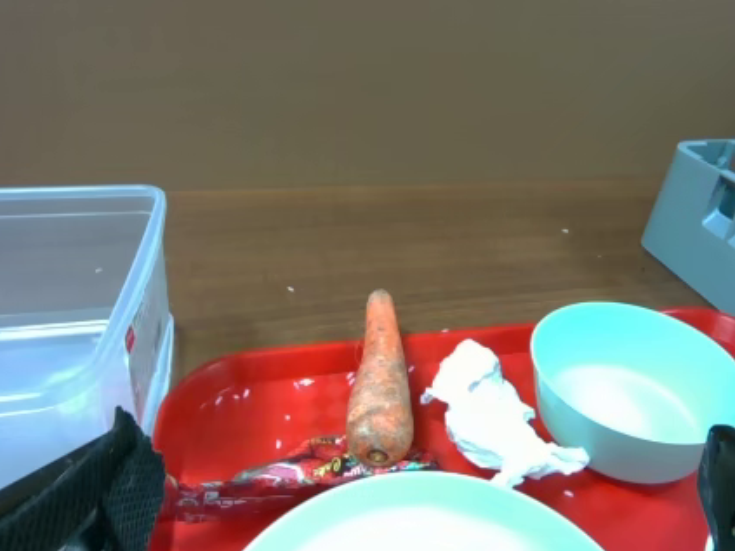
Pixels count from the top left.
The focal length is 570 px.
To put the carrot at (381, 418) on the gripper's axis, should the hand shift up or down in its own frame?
Down
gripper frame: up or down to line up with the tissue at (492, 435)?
Down
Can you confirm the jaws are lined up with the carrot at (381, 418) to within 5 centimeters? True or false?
False
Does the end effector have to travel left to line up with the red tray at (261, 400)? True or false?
True
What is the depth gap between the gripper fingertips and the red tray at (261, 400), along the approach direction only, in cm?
Approx. 18.9 centimeters
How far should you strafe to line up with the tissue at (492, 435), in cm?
3.2 centimeters to the right
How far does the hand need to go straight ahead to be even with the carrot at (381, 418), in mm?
Approx. 149 millimeters
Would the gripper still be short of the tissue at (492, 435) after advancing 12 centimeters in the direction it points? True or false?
True
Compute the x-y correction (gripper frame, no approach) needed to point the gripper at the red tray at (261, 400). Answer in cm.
9.9 centimeters to the left / 15.0 centimeters down
